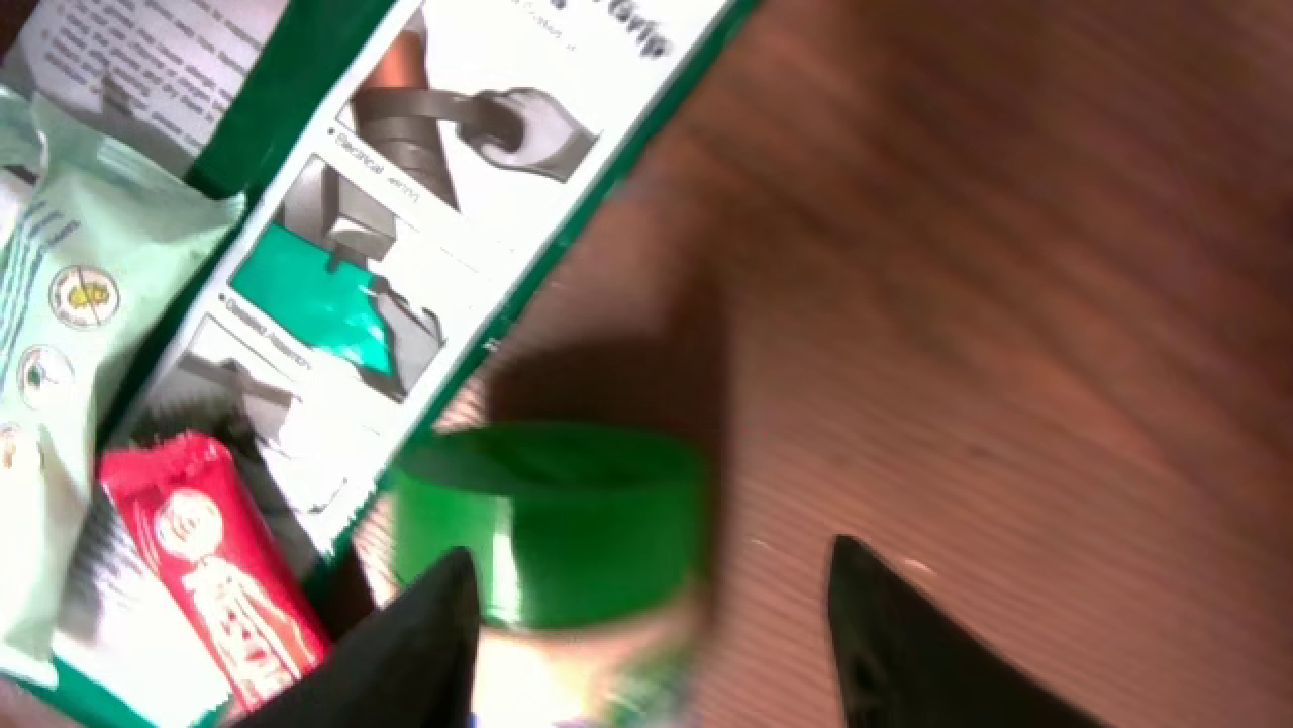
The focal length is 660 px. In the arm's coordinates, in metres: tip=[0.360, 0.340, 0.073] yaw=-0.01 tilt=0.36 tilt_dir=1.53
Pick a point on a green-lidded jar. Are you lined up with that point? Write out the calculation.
Green-lidded jar: pixel (546, 522)
Going straight down, the gripper lands at: (637, 469)
Gap right in the picture ≈ -0.017 m
Gap up in the picture ≈ 0.004 m
Picture right, in the arm's axes = (cos(yaw), sin(yaw)) = (cos(-0.01), sin(-0.01)) = (1.000, -0.010)
Picture up, in the arm's axes = (-sin(yaw), cos(yaw)) = (0.010, 1.000)
Move = gap right × picture right + gap up × picture up = -0.017 × (1.000, -0.010) + 0.004 × (0.010, 1.000) = (-0.017, 0.004) m
New position = tip + move = (0.360, 0.340) + (-0.017, 0.004) = (0.343, 0.344) m
Distance to move = √((-0.017)² + 0.004²) = 0.017 m
Lined up (within 0.02 m)? 0.017 < 0.02, so yes
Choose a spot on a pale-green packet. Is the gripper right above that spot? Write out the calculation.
Pale-green packet: pixel (118, 229)
Going straight down, the gripper lands at: (637, 469)
Gap right in the picture ≈ -0.111 m
Gap up in the picture ≈ 0.059 m
Picture right, in the arm's axes = (cos(yaw), sin(yaw)) = (cos(-0.01), sin(-0.01)) = (1.000, -0.010)
Picture up, in the arm's axes = (-sin(yaw), cos(yaw)) = (0.010, 1.000)
Move = gap right × picture right + gap up × picture up = -0.111 × (1.000, -0.010) + 0.059 × (0.010, 1.000) = (-0.110, 0.060) m
New position = tip + move = (0.360, 0.340) + (-0.110, 0.060) = (0.250, 0.400) m
Distance to move = √((-0.110)² + 0.060²) = 0.125 m
Lined up (within 0.02 m)? 0.125 ≥ 0.02, so no
